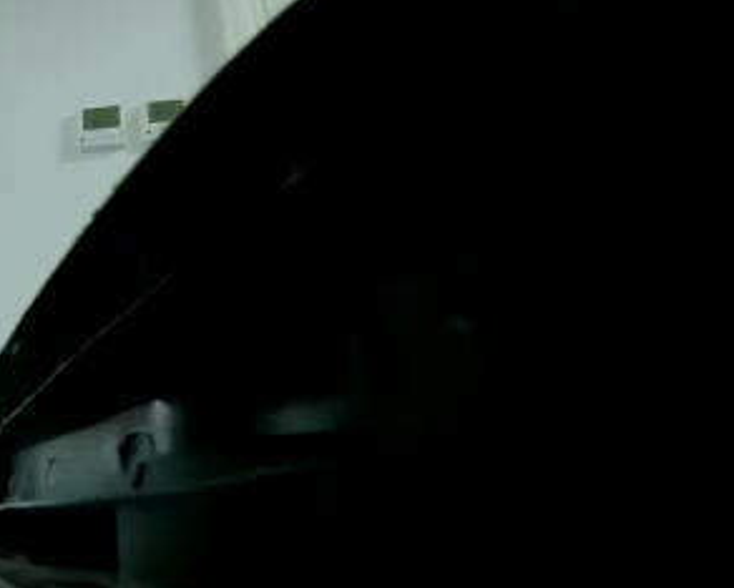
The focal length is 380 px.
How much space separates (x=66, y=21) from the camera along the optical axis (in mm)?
485

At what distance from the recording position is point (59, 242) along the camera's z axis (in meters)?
0.429

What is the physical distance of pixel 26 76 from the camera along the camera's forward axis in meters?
0.436

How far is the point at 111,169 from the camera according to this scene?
0.486 metres

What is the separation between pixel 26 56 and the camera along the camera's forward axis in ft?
1.444

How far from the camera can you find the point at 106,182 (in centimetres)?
47.9

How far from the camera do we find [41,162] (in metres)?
0.432

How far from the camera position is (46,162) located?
436 millimetres

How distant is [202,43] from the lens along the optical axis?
0.602 meters

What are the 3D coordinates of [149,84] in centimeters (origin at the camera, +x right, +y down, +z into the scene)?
(-33.9, -37.0, 53.9)
